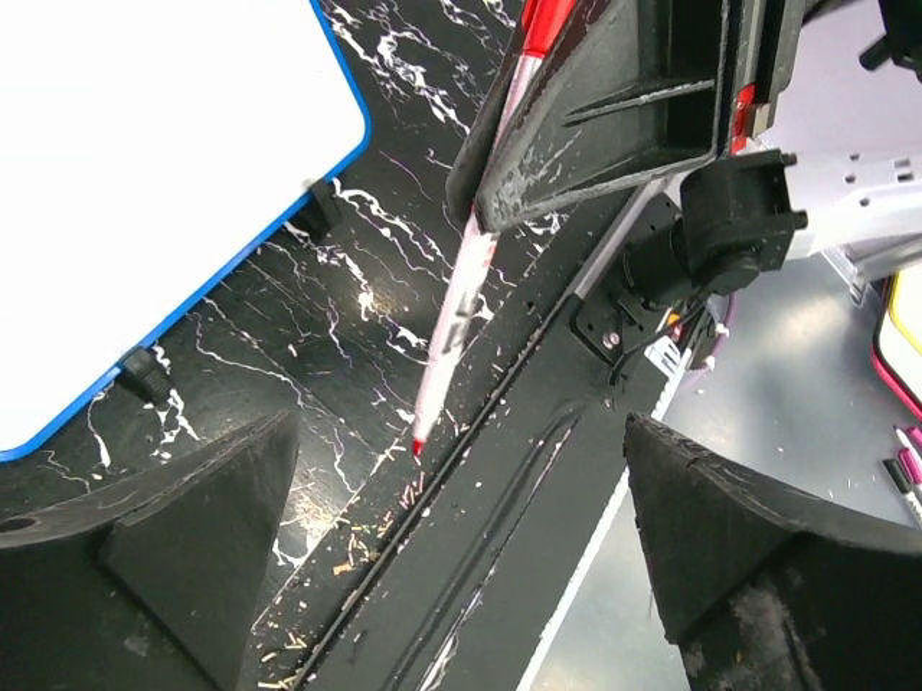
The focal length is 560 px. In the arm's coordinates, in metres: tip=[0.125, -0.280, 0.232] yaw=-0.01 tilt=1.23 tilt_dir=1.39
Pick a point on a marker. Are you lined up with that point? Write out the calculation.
Marker: pixel (458, 295)
Spot straight below the gripper: (293, 485)
Error right in the image ≈ 0.005 m
Error up in the image ≈ 0.041 m
Image right, in the arm's axes = (cos(yaw), sin(yaw)) = (cos(-0.01), sin(-0.01)) = (1.000, -0.010)
Image up, in the arm's axes = (-sin(yaw), cos(yaw)) = (0.010, 1.000)
Move = error right * image right + error up * image up = 0.005 * (1.000, -0.010) + 0.041 * (0.010, 1.000) = (0.005, 0.041) m
Goal = tip + move = (0.125, -0.280) + (0.005, 0.041) = (0.130, -0.239) m
Length of the move = sqrt(0.005^2 + 0.041^2) = 0.041 m
Lined up (within 0.02 m)? 0.041 >= 0.02, so no
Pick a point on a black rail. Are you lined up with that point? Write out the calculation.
Black rail: pixel (490, 475)
Spot straight below the gripper: (293, 485)
Error right in the image ≈ 0.135 m
Error up in the image ≈ 0.013 m
Image right, in the arm's axes = (cos(yaw), sin(yaw)) = (cos(-0.01), sin(-0.01)) = (1.000, -0.010)
Image up, in the arm's axes = (-sin(yaw), cos(yaw)) = (0.010, 1.000)
Move = error right * image right + error up * image up = 0.135 * (1.000, -0.010) + 0.013 * (0.010, 1.000) = (0.135, 0.012) m
Goal = tip + move = (0.125, -0.280) + (0.135, 0.012) = (0.260, -0.268) m
Length of the move = sqrt(0.135^2 + 0.012^2) = 0.136 m
Lined up (within 0.02 m)? 0.136 >= 0.02, so no
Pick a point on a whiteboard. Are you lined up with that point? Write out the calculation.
Whiteboard: pixel (144, 187)
Spot straight below the gripper: (293, 485)
Error right in the image ≈ -0.102 m
Error up in the image ≈ 0.138 m
Image right, in the arm's axes = (cos(yaw), sin(yaw)) = (cos(-0.01), sin(-0.01)) = (1.000, -0.010)
Image up, in the arm's axes = (-sin(yaw), cos(yaw)) = (0.010, 1.000)
Move = error right * image right + error up * image up = -0.102 * (1.000, -0.010) + 0.138 * (0.010, 1.000) = (-0.101, 0.139) m
Goal = tip + move = (0.125, -0.280) + (-0.101, 0.139) = (0.024, -0.141) m
Length of the move = sqrt((-0.101)^2 + 0.139^2) = 0.172 m
Lined up (within 0.02 m)? 0.172 >= 0.02, so no
